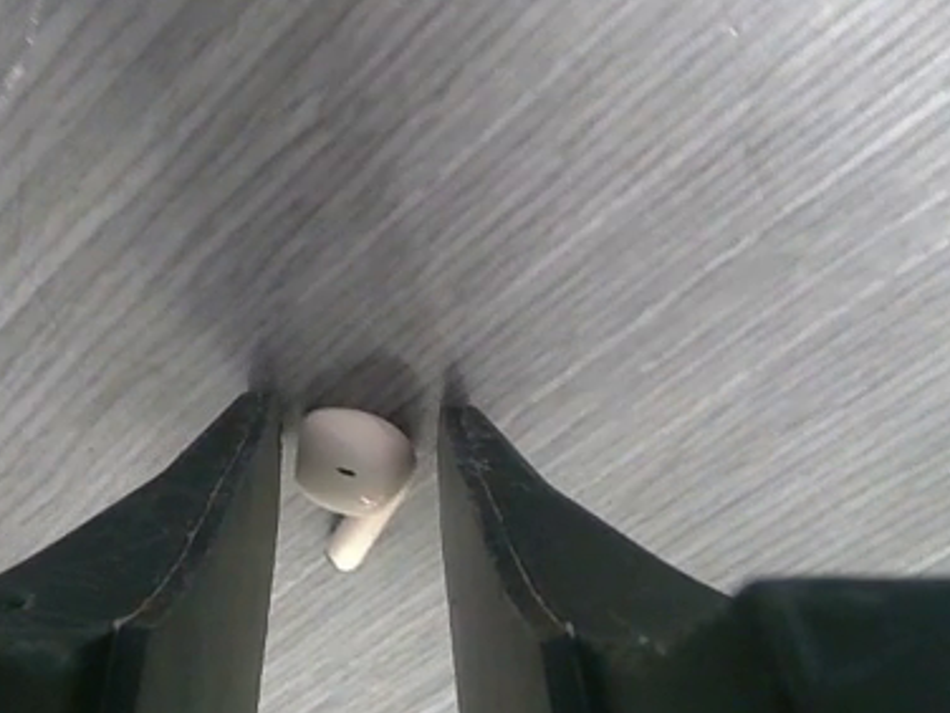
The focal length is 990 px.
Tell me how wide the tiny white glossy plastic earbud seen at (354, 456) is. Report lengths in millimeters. 16 millimeters
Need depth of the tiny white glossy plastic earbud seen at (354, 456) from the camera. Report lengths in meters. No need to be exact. 0.15 meters
